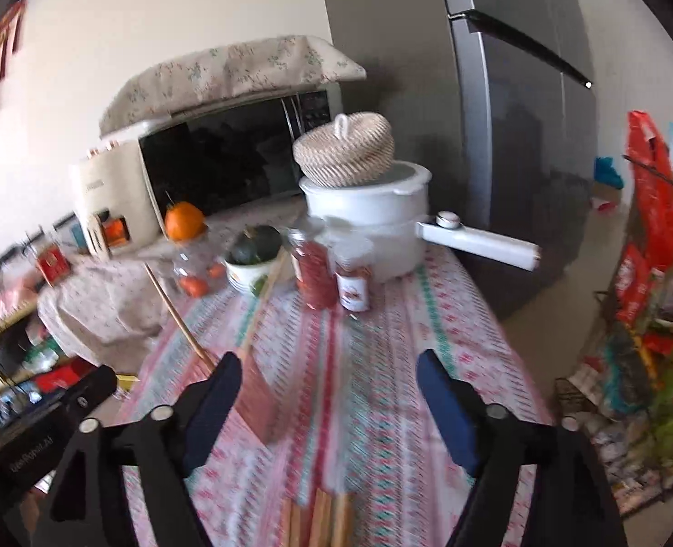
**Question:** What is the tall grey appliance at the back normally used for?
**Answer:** It is a refrigerator, normally used to keep food and drinks cold.

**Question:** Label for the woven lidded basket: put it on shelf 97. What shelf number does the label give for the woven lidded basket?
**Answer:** Shelf 97.

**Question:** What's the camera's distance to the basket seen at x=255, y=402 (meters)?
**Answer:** 0.271m

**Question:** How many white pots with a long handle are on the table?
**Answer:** Just one.

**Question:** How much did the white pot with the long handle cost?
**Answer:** The photo can't show what the pot cost, so I can't tell.

